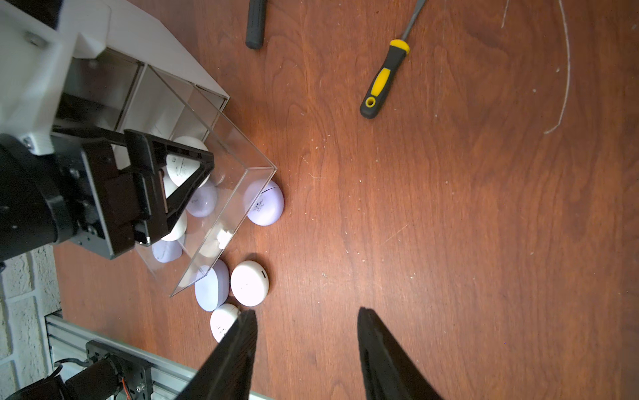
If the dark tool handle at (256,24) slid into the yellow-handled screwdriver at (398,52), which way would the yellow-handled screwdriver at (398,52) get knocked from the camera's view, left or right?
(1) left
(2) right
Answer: (2) right
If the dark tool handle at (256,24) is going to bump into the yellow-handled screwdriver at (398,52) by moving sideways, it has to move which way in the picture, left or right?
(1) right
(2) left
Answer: (1) right
